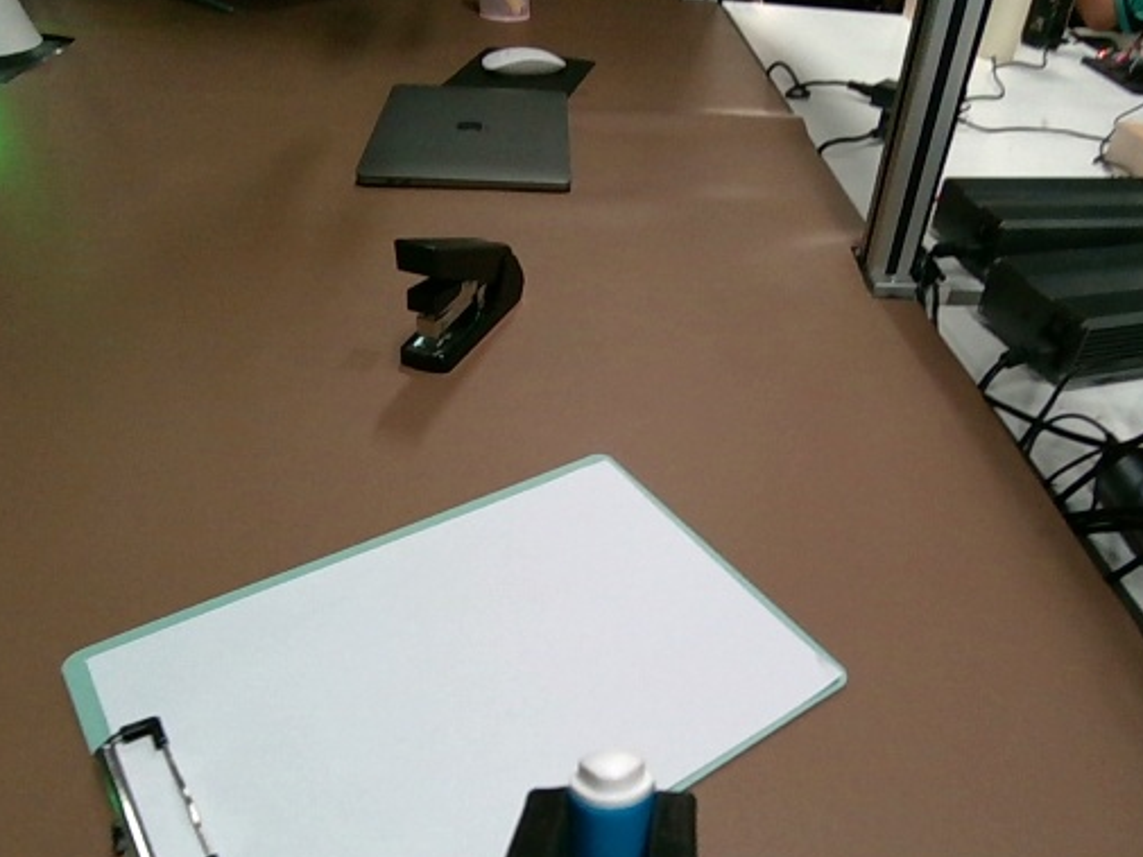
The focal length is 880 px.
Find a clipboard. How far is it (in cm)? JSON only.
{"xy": [363, 708], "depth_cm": 39.9}
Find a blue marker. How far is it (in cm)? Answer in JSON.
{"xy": [609, 792], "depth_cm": 15.3}
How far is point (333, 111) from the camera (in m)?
1.01
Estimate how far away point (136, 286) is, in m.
0.68
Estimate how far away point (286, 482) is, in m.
0.52
